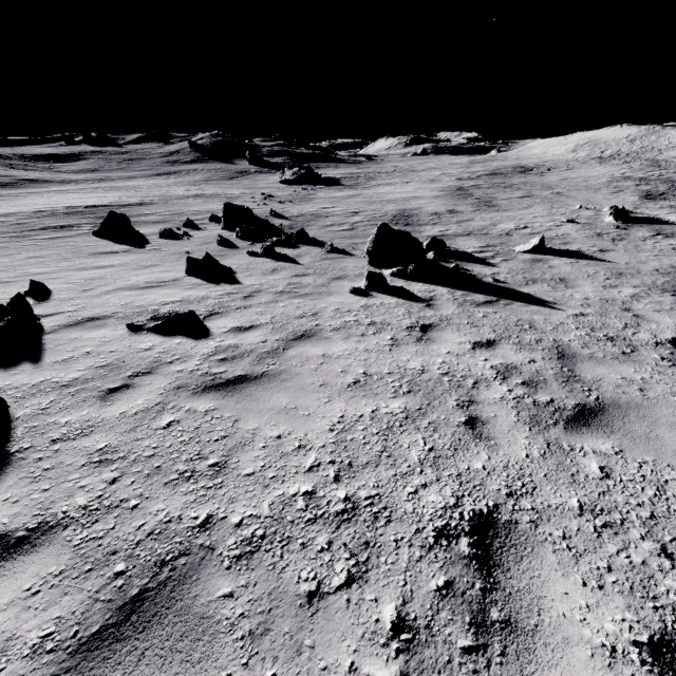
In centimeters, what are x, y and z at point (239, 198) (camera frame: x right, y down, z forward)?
(-899, -1274, 3077)

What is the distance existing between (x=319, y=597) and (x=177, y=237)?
1647cm

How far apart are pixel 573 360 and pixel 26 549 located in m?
6.32

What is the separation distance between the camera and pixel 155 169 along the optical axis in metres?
67.8

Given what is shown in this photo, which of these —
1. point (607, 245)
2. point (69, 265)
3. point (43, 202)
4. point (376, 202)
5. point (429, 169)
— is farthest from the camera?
point (429, 169)

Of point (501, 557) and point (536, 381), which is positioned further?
point (536, 381)

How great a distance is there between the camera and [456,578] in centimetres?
213

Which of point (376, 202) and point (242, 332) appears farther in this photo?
point (376, 202)

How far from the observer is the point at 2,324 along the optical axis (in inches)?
202

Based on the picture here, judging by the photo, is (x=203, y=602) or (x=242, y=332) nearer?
(x=203, y=602)

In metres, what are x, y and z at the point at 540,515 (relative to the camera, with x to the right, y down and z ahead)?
(1.53, 1.35, 2.56)

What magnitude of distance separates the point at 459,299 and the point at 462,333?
81.7 inches

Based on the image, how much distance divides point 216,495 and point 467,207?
24903 millimetres

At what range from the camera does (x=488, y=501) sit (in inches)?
105

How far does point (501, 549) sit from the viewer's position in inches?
91.0

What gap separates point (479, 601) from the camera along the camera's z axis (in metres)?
2.01

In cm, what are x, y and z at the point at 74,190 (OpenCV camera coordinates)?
(-2931, -1639, 3759)

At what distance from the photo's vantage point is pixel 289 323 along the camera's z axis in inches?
247

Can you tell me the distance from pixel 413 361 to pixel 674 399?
312 cm

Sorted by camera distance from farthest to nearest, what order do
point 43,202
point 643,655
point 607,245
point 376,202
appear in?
1. point 43,202
2. point 376,202
3. point 607,245
4. point 643,655

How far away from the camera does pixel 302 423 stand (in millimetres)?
3535

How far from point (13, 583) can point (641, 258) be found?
15.6 m

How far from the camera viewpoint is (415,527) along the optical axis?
245cm
